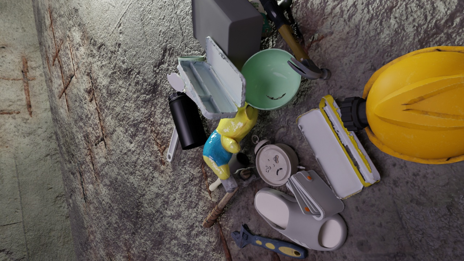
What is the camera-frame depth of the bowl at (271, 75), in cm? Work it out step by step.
Opposite edges: (271, 48), (271, 110)
Physical size across the view ~ 14.9 cm
Size in the image = 110 - 48 = 62 px
Focal length ~ 330 px
Distance = focal length * physical size / size in the image = 330 * 14.9 / 62 = 79.3 cm
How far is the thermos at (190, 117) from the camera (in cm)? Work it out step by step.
Opposite edges: (178, 91), (195, 147)
Physical size across the view ~ 19.1 cm
Size in the image = sqrt((195 - 178)**2 + (147 - 91)**2) = 59 px
Distance = focal length * physical size / size in the image = 330 * 19.1 / 59 = 106.8 cm
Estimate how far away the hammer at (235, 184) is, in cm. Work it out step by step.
Opposite edges: (256, 170), (202, 225)
Physical size across the view ~ 22.8 cm
Size in the image = sqrt((256 - 202)**2 + (225 - 170)**2) = 77 px
Distance = focal length * physical size / size in the image = 330 * 22.8 / 77 = 97.7 cm
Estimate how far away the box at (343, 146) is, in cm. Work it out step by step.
Opposite edges: (312, 109), (361, 190)
Physical size across the view ~ 20.3 cm
Size in the image = sqrt((361 - 312)**2 + (190 - 109)**2) = 95 px
Distance = focal length * physical size / size in the image = 330 * 20.3 / 95 = 70.5 cm
